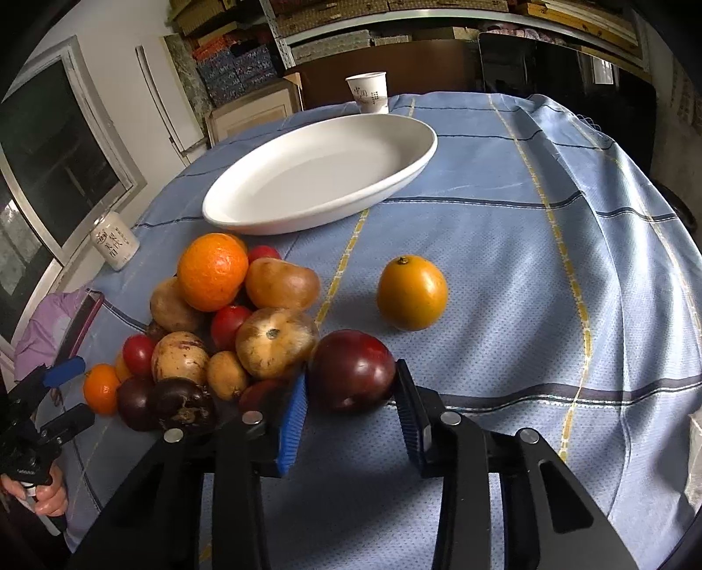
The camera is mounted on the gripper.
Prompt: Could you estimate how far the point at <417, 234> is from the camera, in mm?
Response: Roughly 191 millimetres

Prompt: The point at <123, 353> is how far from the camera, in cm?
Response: Roughly 13.9 centimetres

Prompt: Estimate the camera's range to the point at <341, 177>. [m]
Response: Roughly 0.261 metres

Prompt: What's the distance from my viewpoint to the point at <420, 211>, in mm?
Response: Roughly 207 millimetres

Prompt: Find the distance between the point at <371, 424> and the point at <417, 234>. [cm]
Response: Roughly 13.5 centimetres

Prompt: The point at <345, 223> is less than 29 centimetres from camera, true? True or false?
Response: True

